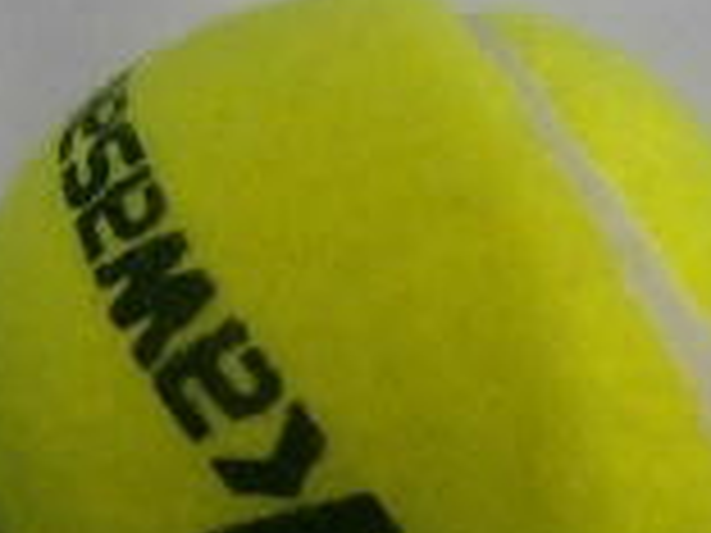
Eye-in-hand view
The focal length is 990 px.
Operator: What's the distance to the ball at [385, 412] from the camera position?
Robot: 0.048 m
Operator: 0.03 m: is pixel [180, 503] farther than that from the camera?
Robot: yes
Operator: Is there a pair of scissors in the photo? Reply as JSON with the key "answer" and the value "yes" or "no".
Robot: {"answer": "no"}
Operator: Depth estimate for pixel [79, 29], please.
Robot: 0.183 m
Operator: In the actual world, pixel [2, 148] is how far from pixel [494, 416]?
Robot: 0.152 m
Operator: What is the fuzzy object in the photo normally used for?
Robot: Playing tennis
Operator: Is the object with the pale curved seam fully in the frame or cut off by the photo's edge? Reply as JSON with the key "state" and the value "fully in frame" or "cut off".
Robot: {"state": "cut off"}
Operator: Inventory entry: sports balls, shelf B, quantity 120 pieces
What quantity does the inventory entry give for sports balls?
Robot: 120 pieces
